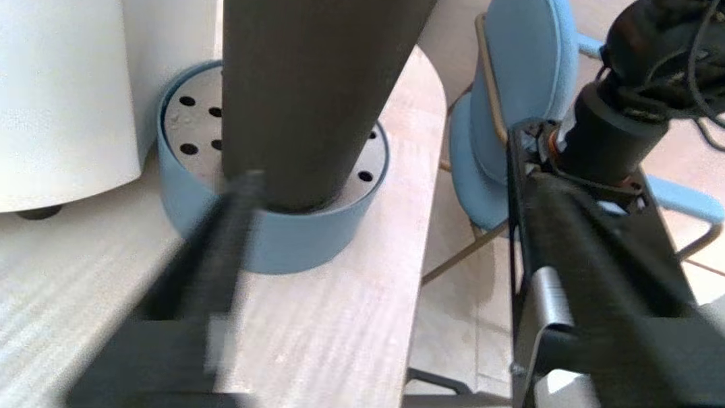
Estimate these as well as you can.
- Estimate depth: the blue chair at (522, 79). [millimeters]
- 738 millimeters
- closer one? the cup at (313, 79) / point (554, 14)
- the cup at (313, 79)
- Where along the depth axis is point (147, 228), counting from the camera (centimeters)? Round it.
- 24 centimeters
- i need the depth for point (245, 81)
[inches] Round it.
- 6 inches
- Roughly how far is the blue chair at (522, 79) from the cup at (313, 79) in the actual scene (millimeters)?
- 672 millimeters
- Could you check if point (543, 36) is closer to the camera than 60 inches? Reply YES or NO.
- YES
